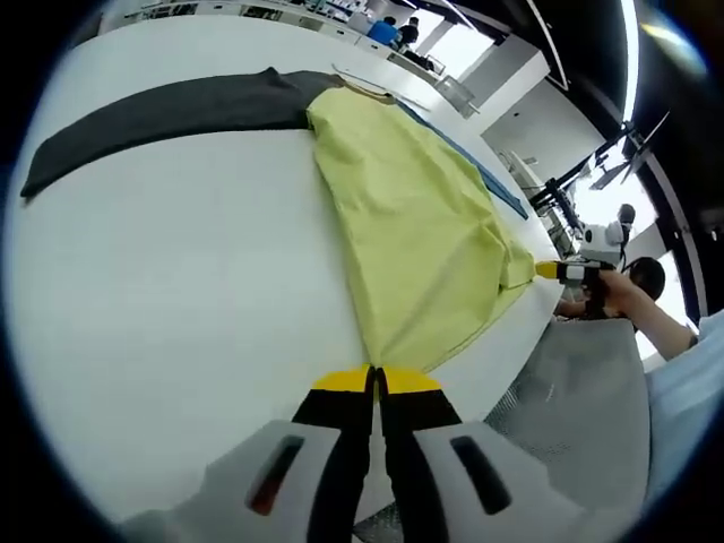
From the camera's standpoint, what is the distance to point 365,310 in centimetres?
14.0

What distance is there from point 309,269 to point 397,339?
0.068m

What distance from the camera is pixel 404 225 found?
0.632 feet

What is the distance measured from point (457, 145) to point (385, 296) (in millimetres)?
476

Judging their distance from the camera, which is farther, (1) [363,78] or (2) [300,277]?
(1) [363,78]

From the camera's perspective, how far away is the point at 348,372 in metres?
0.103

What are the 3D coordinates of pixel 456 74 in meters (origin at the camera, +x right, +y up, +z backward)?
(1.761, 4.053, -3.612)

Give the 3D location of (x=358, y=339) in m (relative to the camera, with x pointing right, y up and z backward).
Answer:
(-0.009, -0.043, -0.132)

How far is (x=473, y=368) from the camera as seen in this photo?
17.1 centimetres

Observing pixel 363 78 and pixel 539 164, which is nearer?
pixel 363 78

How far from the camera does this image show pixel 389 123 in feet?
0.996

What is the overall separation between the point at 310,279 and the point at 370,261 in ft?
0.141

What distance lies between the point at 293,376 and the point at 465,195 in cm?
28.5

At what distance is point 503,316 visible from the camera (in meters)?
0.234

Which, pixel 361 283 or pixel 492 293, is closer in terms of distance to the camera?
pixel 361 283

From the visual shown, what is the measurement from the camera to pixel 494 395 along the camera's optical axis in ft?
0.553

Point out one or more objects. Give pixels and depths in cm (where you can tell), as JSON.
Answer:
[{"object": "dark grey sleeve", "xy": [170, 113]}, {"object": "yellow garment", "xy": [413, 226], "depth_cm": 20.0}, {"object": "worktop", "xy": [181, 306], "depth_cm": 8.6}]

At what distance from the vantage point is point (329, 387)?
88 mm
